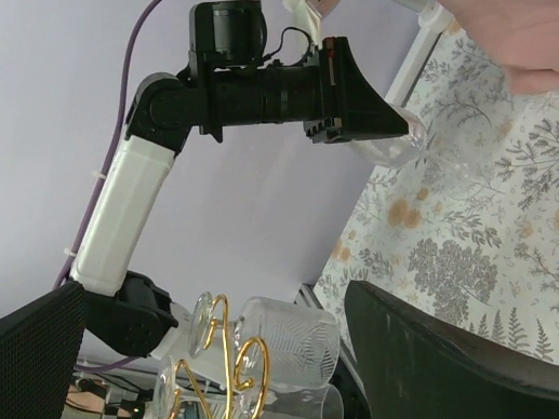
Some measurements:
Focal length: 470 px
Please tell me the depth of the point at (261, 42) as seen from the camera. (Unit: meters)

0.457

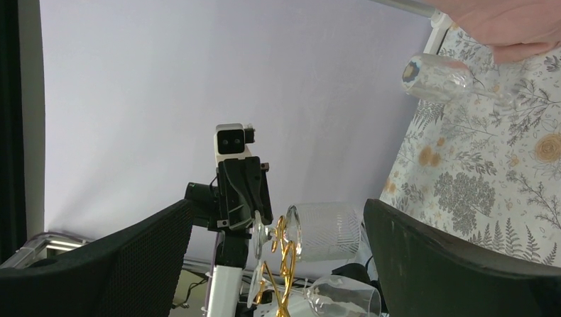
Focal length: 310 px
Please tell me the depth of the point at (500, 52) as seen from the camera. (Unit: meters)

0.502

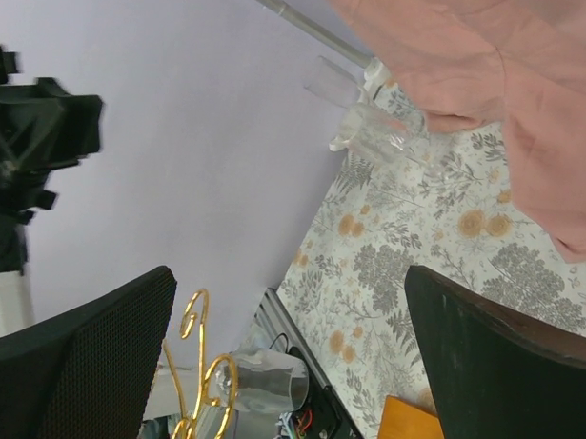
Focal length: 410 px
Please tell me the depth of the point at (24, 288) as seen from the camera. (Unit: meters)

0.475

